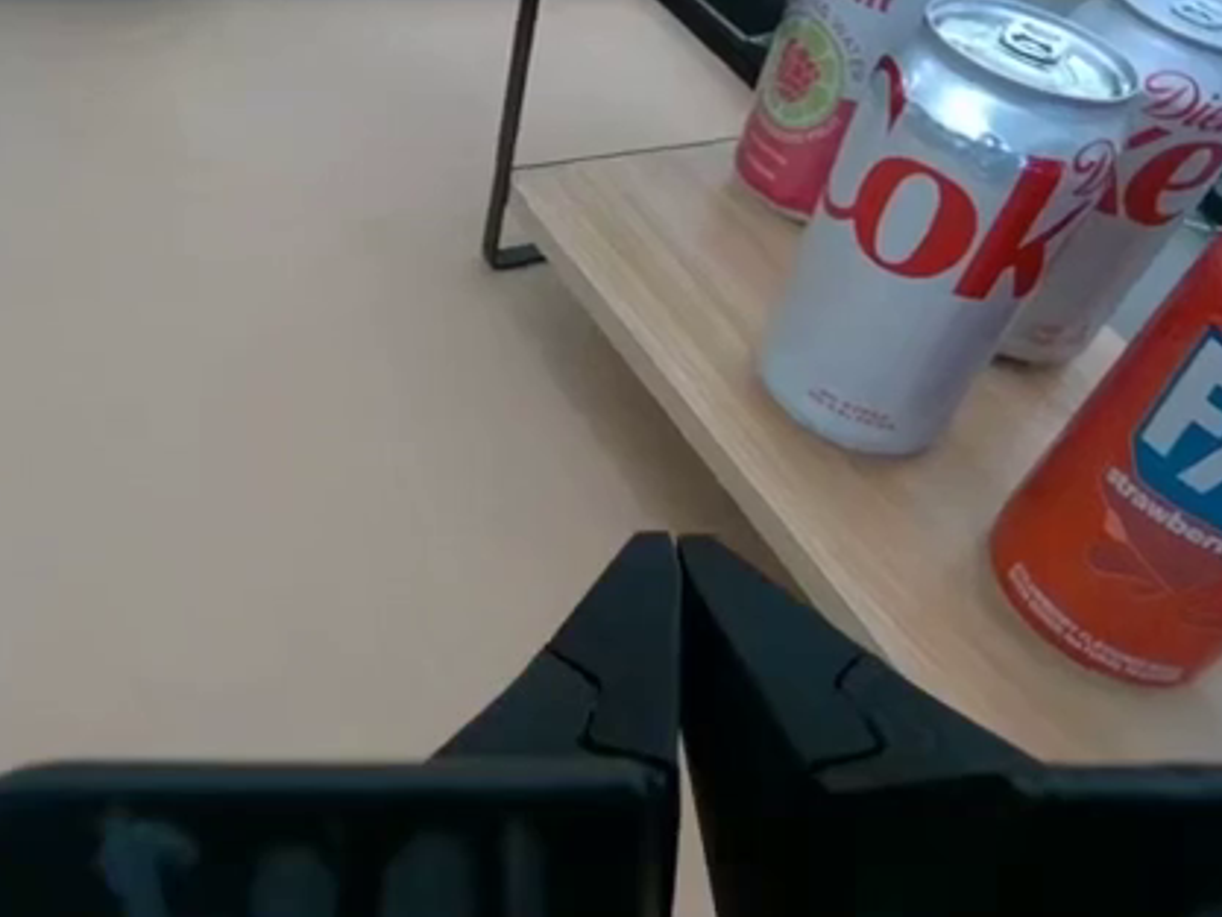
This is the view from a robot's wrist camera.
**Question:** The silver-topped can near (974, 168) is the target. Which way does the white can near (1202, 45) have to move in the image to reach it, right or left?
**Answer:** Left

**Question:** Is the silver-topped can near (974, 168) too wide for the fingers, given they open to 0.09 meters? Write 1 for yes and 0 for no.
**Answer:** 0

